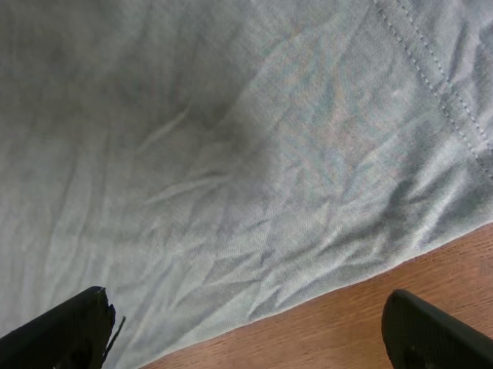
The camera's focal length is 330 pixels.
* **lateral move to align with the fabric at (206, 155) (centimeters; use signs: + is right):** -2
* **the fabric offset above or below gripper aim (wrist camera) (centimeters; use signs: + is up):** +2
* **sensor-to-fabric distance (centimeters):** 15
